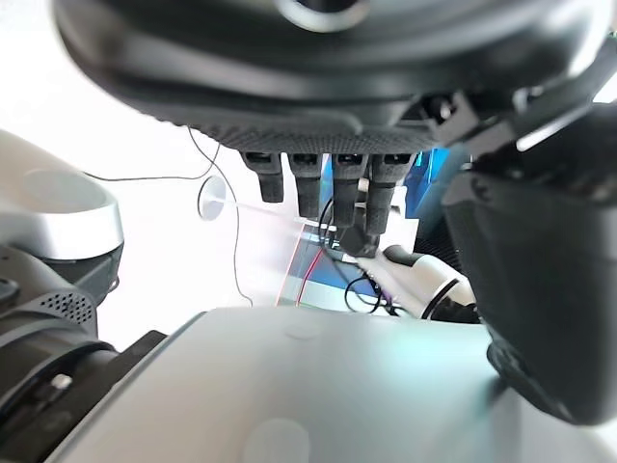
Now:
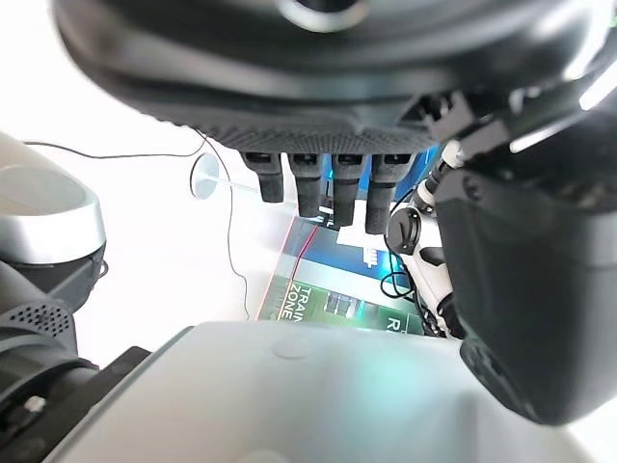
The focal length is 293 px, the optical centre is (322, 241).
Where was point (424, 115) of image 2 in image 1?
on the gripper
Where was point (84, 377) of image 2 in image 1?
[106, 358]
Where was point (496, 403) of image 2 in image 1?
hidden
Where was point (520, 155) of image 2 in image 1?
on the gripper
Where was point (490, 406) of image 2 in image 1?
hidden
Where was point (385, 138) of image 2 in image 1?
on the gripper
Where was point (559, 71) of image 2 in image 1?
on the gripper
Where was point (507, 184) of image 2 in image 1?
on the gripper
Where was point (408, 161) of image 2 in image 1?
on the gripper
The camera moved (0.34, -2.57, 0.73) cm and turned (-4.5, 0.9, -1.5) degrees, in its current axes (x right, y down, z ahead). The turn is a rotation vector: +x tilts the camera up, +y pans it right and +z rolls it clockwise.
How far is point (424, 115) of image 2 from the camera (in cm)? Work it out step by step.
Match in image 1: it moves with the camera, so can't triangulate
Estimated depth: about 6.1 cm
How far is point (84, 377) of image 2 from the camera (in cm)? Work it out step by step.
Match in image 1: (106, 358)
Lens distortion: small
With the camera's turn undone = (106, 358) rotated by (4.5, -0.9, 1.5) degrees = (102, 328)
Parallax in y = 328 - 377 = -49 px
Pixels from centre = 328 - 241 = 87 px
Depth = (focal length * move down - pixels from centre * move ahead) / parallax = (293 * (-2.57) - 87 * 0.73) / (-49) = (-753.01 - 63.51) / (-49) = -816.52 / (-49) = 16.7 cm
